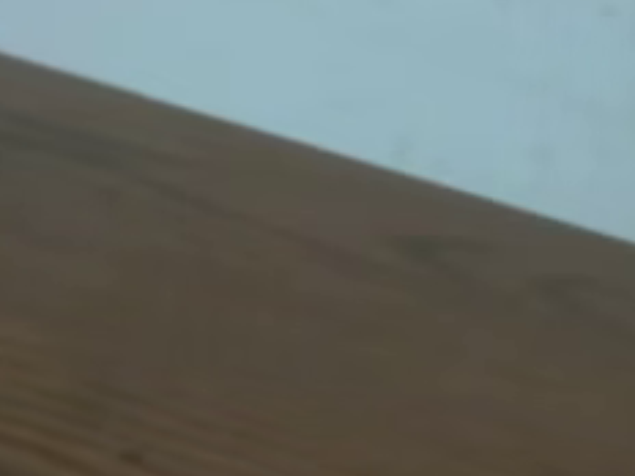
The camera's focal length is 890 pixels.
1. camera distance: pixel column 368, row 266 less than pixel column 332, row 105?
yes
2. distance camera pixel column 425, row 307
Tell me briefly.
About 46.5cm from the camera.
3. depth from camera for pixel column 253, row 387
Tell me briefly.
Close to 38.5cm.
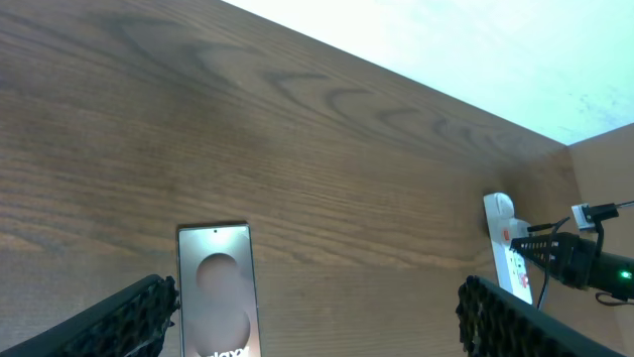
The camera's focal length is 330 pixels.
4. camera distance: pixel column 427, row 245 less than pixel column 484, row 153?
yes
5. distance camera pixel column 497, row 184
Tell me briefly.
About 67.7cm from the camera.
6. depth from camera for pixel column 290, row 91
Tell me briefly.
Close to 47.1cm.
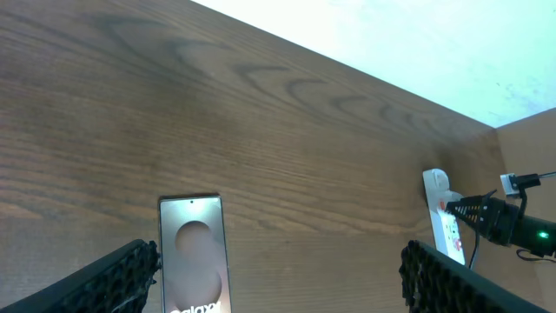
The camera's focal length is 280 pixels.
7. camera distance: pixel column 250, row 214 less than pixel column 28, row 122?
no
8. distance camera pixel column 397, row 29
Tell me briefly.
About 52.0cm from the camera.
9. depth from camera for pixel column 191, row 209
Tell me briefly.
Close to 34.9cm.
